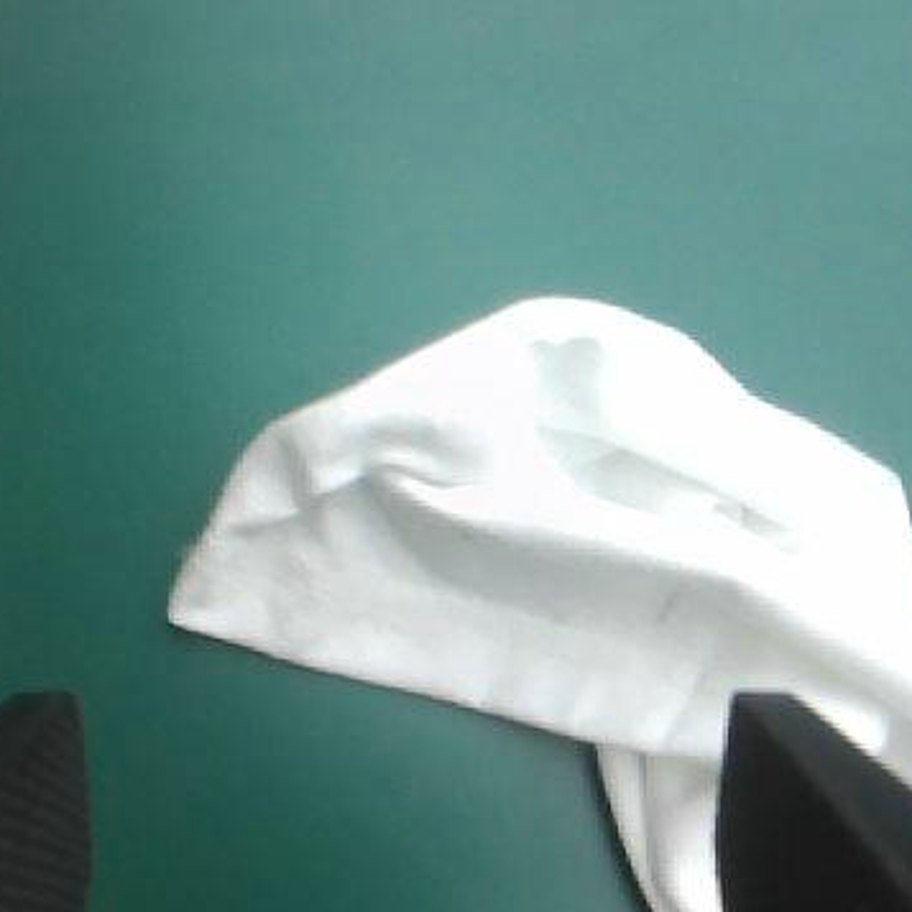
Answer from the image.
In a straight line, how far is the cloth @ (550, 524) from the fingertips (centimeters)? Roughly is fine. Format: JSON
Answer: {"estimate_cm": 17}
